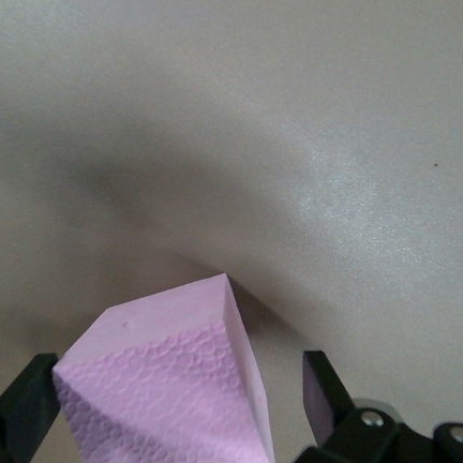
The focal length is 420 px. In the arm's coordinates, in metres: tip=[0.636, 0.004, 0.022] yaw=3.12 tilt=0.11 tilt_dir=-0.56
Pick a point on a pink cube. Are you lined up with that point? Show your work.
Pink cube: pixel (169, 383)
Where the gripper would land: (182, 358)
Offset right in the picture ≈ 0.003 m
Offset up in the picture ≈ 0.009 m (measured parallel to the ground, though from here the point appears below the landing spot)
Picture right, in the arm's axes = (cos(yaw), sin(yaw)) = (cos(3.12), sin(3.12)) = (-1.000, 0.022)
Picture up, in the arm's axes = (-sin(yaw), cos(yaw)) = (-0.022, -1.000)
Move = offset right * picture right + offset up * picture up = 0.003 * (-1.000, 0.022) + 0.009 * (-0.022, -1.000) = (-0.003, -0.009) m
Target = tip + move = (0.636, 0.004) + (-0.003, -0.009) = (0.633, -0.005) m
Distance to move = sqrt((-0.003)^2 + (-0.009)^2) = 0.009 m
Lined up (within 0.02 m)? 0.009 < 0.02, so yes
